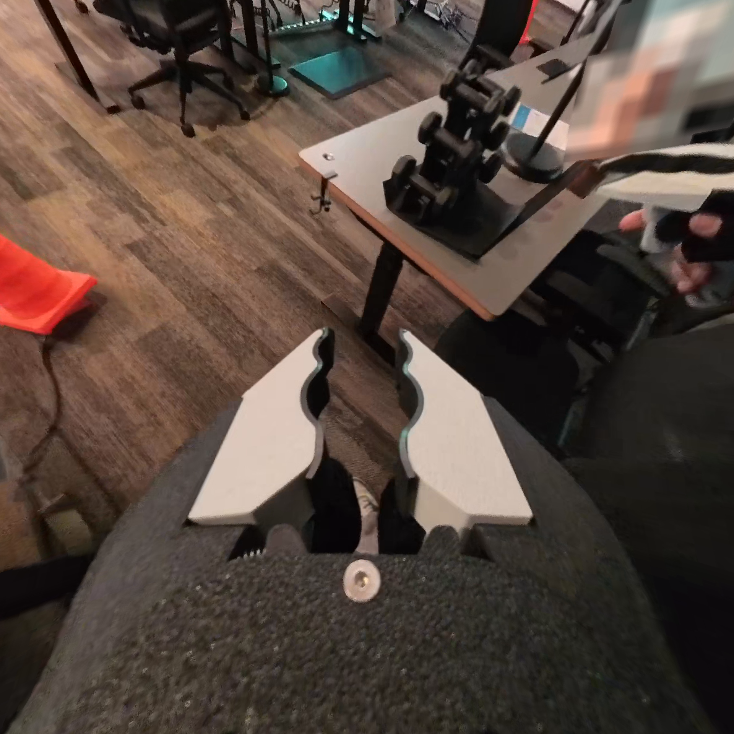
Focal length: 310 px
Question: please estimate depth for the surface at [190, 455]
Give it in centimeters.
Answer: 7.6 cm

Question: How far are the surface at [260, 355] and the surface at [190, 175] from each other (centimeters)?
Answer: 124.1 cm

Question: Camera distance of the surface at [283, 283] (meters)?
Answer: 1.560 m

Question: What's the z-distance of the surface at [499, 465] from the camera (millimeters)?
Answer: 74 mm

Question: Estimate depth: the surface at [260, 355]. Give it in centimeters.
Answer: 137.4 cm

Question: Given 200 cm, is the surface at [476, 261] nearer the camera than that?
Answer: Yes

